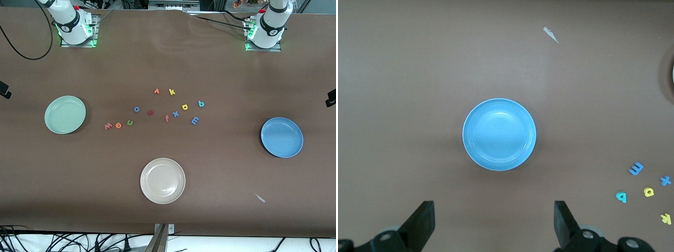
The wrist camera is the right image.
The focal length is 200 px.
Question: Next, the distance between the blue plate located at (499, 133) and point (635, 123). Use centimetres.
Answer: Straight line: 38.7 centimetres.

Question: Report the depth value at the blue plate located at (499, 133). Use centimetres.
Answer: Approximately 56.0 centimetres.

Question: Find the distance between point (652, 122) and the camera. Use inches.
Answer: Maybe 22.6 inches.

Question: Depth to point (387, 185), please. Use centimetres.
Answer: 57.9 centimetres, roughly.

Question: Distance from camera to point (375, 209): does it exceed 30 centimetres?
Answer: Yes

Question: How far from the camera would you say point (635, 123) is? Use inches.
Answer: 22.6 inches, roughly.

